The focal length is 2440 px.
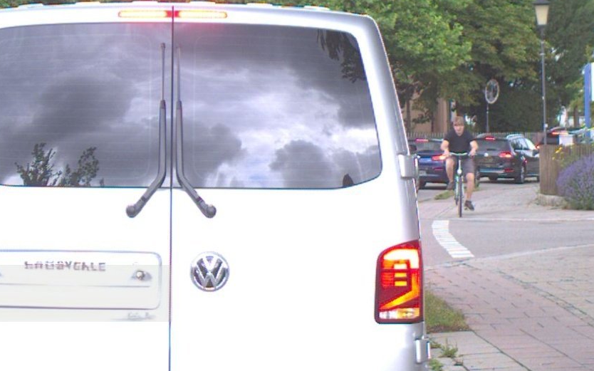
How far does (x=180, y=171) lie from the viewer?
27.0 ft

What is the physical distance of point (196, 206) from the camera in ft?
27.2

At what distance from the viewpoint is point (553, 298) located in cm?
2065

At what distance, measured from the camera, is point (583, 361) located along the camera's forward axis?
1596 cm

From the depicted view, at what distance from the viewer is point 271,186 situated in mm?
8356

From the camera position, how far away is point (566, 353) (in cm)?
1648

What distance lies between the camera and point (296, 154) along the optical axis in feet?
27.4

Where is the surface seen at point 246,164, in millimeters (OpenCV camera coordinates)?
(-171, -73, 8334)

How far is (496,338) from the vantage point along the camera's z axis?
18013 mm

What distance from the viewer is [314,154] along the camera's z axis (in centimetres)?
829
